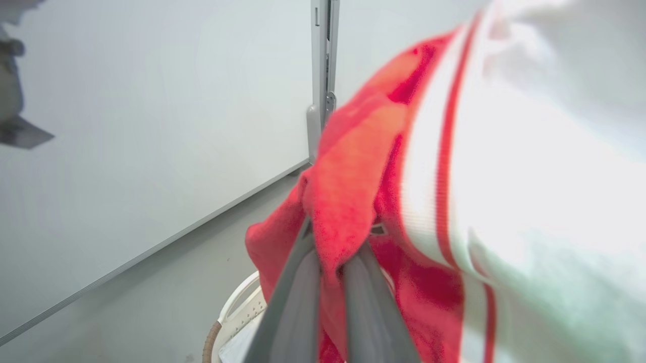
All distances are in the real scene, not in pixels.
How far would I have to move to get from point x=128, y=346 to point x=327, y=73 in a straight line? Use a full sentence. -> Between point x=128, y=346 and point x=327, y=73, the distance is 77.1 centimeters.
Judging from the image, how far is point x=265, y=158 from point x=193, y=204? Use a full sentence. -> The actual distance between point x=265, y=158 and point x=193, y=204 is close to 20.8 centimeters.
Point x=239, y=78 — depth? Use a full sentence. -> Point x=239, y=78 sits 49.5 centimeters from the camera.
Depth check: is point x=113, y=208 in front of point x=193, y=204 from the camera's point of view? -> Yep
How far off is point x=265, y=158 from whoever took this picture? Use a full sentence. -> Measured from the camera, point x=265, y=158 is 65.7 centimeters away.
